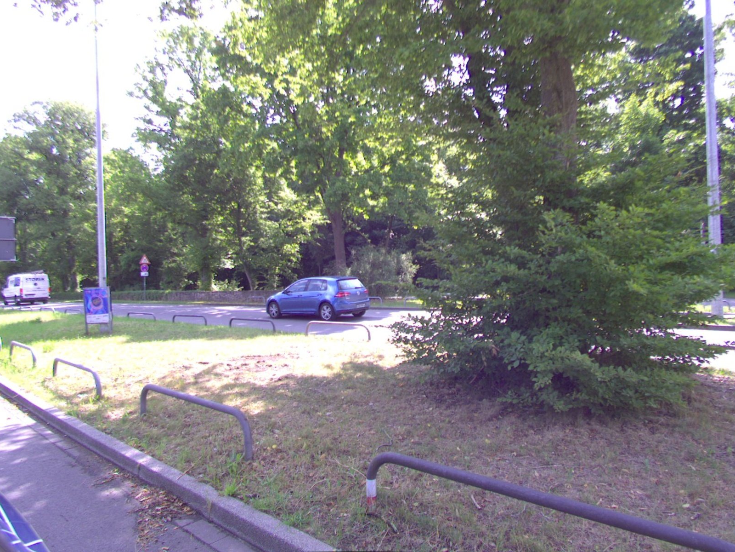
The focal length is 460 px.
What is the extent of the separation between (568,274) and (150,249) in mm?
39894

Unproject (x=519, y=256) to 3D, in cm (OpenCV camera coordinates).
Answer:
(150, -19, 456)

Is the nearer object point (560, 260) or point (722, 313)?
point (560, 260)

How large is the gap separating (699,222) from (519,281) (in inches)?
64.9

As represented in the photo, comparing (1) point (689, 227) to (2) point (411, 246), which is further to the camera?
(2) point (411, 246)

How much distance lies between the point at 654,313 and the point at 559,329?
3.44 ft

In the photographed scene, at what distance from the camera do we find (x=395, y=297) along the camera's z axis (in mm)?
26356

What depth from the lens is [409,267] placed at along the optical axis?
25903mm

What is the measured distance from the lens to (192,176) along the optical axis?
29.2m

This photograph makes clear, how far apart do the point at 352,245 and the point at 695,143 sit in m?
41.2

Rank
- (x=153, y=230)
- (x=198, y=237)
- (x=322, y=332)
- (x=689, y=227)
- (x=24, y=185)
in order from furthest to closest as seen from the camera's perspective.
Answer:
(x=24, y=185)
(x=153, y=230)
(x=198, y=237)
(x=322, y=332)
(x=689, y=227)

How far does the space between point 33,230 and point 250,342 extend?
53.8 m

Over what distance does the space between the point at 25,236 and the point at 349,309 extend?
51.4 m

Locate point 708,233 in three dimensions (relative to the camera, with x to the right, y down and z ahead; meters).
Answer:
(3.37, -0.40, 4.60)

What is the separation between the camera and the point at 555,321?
14.0ft

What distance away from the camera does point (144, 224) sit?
129 feet

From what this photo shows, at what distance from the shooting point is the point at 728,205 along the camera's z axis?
13.7ft

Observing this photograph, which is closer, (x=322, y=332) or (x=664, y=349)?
(x=664, y=349)

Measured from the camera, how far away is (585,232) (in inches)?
155

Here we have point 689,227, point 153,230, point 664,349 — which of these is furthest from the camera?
point 153,230

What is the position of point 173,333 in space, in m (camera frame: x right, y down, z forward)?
(-4.79, 1.39, 11.25)

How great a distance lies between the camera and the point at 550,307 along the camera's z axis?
4028 mm

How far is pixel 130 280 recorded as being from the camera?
46063mm
